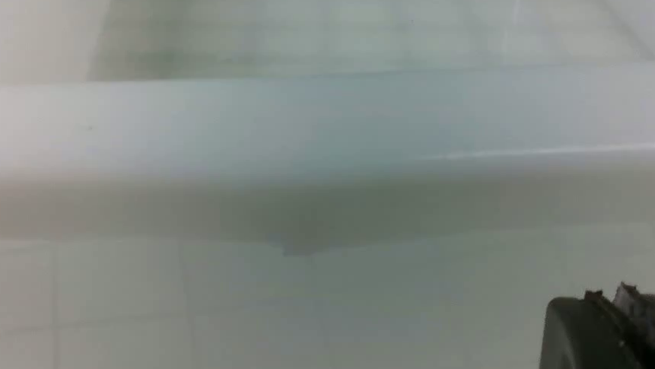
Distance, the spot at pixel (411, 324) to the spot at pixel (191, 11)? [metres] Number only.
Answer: 0.350
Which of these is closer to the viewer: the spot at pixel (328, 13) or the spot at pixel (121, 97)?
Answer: spot at pixel (121, 97)
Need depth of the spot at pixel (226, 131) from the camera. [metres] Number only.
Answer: 0.125
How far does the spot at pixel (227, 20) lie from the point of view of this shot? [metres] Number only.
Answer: 0.461
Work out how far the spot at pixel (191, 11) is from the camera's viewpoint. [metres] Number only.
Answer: 0.470
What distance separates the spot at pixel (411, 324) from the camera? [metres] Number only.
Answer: 0.177
